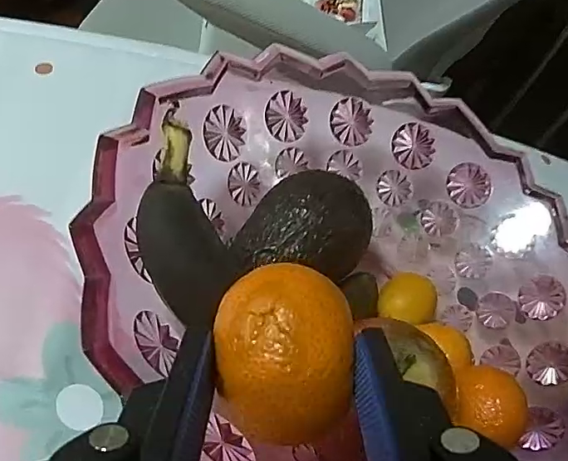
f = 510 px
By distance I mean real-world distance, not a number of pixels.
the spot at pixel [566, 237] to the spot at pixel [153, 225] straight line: 23.9 centimeters.
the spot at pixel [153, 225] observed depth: 19.3 centimeters.
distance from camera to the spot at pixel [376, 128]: 30.8 centimeters.
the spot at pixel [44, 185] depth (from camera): 25.8 centimeters.
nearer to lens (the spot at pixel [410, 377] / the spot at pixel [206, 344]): The spot at pixel [206, 344].
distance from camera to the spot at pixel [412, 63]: 52.6 centimeters.
